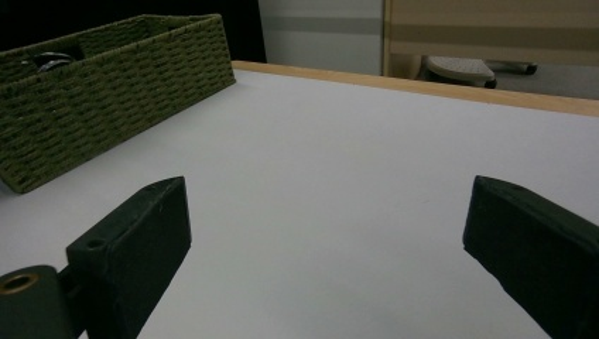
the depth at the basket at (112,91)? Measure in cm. The depth is 41.9 cm.
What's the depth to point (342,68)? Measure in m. I'd estimate 1.658 m.
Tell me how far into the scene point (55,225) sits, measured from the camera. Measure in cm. Its depth is about 31.9 cm.
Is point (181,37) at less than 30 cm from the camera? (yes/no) No
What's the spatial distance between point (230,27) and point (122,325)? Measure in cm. Close to 148.6 cm.
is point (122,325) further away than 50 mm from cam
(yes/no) Yes
